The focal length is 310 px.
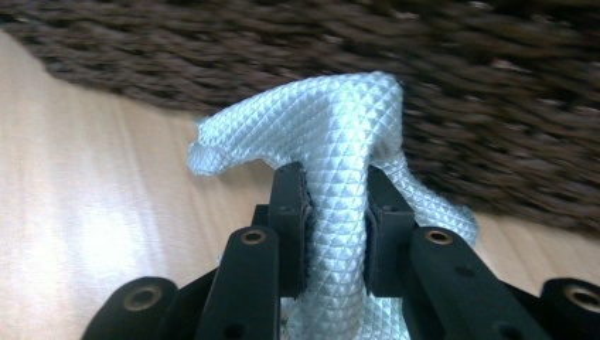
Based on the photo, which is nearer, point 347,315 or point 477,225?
point 347,315

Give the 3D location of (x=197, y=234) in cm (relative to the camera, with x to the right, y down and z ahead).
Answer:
(-4.2, 2.7, 12.7)

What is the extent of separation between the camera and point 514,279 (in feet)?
0.39

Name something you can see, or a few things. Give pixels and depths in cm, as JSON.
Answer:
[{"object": "white cloth", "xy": [340, 142], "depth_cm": 7.7}]

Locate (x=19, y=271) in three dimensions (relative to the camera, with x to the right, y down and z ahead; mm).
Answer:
(-113, 41, 123)

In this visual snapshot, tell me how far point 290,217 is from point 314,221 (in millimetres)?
10

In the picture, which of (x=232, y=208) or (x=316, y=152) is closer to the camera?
(x=316, y=152)

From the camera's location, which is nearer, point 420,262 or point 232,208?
point 420,262

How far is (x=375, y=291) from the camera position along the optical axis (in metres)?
0.08

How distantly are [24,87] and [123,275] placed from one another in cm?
11.1

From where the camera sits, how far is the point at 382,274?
76mm

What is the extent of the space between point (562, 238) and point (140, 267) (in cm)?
17.2

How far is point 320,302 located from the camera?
0.255 feet

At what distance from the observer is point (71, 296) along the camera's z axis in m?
0.12

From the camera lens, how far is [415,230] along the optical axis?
0.07 m

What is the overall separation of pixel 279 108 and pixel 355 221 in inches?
1.43

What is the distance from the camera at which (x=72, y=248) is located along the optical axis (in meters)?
0.13

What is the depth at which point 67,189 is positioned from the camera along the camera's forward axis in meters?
0.13
